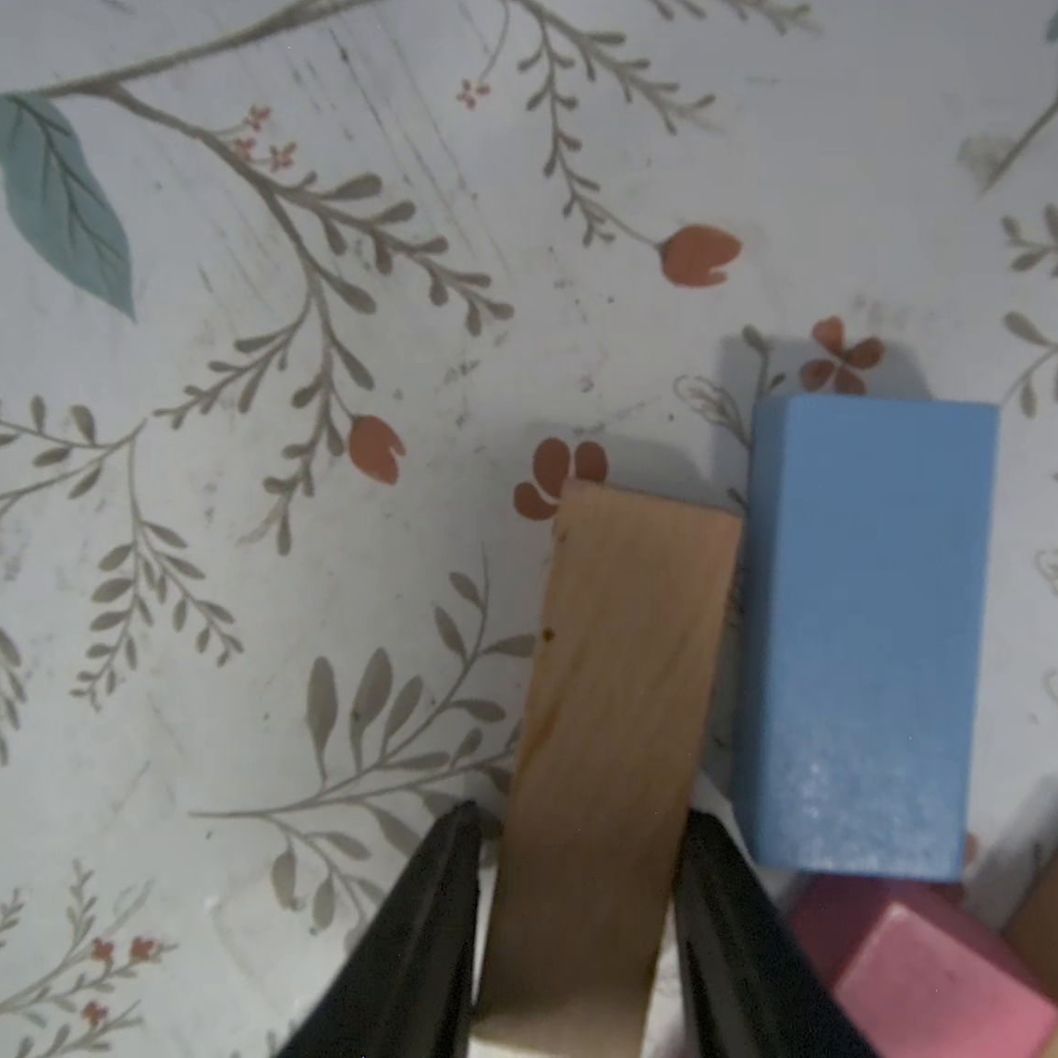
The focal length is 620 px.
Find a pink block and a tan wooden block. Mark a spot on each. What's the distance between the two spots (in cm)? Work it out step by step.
Pink block: pixel (928, 982), depth ≈ 8.7 cm
Tan wooden block: pixel (638, 616), depth ≈ 8.6 cm
Difference in the image plane ≈ 6.3 cm
Depth difference = 8.7 − 8.6 = 0.1 cm
Total distance = √(difference in the image plane² + depth difference²) = √(6.3² + 0.1²) = 6.3 cm
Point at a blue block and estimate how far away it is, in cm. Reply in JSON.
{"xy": [872, 474], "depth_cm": 8.3}
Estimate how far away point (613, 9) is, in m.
0.094
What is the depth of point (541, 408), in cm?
9.7
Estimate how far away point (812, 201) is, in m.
0.095
